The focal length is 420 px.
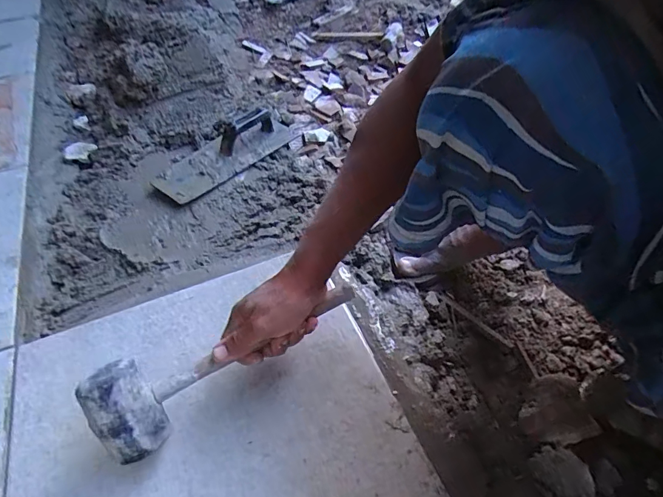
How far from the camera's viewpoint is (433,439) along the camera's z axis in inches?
17.08

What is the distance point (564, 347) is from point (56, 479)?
63.2 cm

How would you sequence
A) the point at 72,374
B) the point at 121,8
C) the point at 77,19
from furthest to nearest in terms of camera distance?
the point at 77,19
the point at 121,8
the point at 72,374

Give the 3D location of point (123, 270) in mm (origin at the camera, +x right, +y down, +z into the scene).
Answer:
(-315, 34, 631)

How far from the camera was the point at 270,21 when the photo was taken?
1.353 meters

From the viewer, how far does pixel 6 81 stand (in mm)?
1003

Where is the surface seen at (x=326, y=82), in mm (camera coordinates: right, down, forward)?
(-13, -428, 1074)

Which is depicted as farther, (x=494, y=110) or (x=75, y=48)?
(x=75, y=48)

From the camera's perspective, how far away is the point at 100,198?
74.2 cm

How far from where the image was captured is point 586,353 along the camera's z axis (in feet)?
1.892

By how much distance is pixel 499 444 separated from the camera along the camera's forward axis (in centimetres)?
47.4

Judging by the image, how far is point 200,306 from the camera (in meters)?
0.545

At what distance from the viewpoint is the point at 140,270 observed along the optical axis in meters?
0.621

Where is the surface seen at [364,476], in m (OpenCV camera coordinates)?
(0.032, 0.225, 0.412)

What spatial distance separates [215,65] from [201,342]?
2.192 ft

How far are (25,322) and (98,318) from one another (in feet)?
0.326

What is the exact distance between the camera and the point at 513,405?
20.81 inches

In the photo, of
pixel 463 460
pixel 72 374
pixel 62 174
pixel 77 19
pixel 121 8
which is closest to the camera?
pixel 463 460

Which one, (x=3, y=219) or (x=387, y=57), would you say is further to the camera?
(x=387, y=57)

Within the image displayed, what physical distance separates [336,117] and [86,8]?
42.07 inches

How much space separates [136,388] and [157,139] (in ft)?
2.008

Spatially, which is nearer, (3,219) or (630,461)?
(630,461)

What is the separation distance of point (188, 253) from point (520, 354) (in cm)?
50.2
